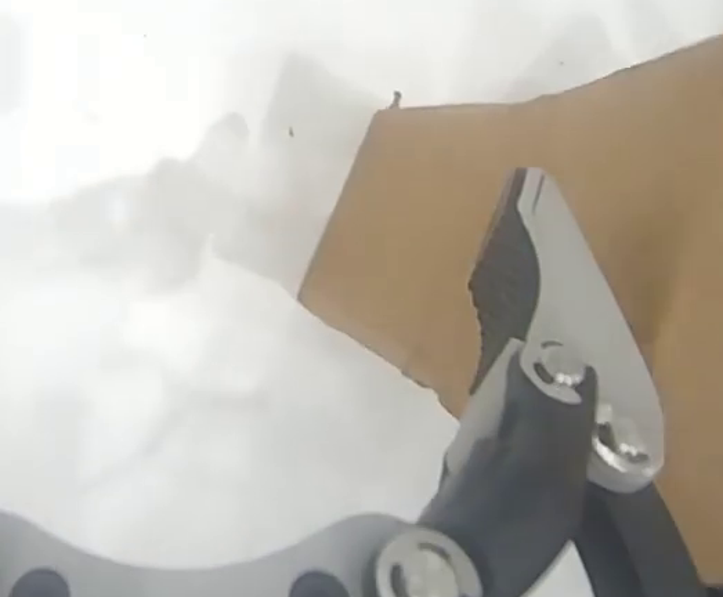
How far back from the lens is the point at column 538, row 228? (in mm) 113
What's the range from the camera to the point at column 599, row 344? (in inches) 4.0
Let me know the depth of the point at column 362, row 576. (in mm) 70
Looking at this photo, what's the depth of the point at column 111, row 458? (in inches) 9.5
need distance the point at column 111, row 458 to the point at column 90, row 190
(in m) 0.097
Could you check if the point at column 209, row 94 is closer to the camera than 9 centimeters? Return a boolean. false
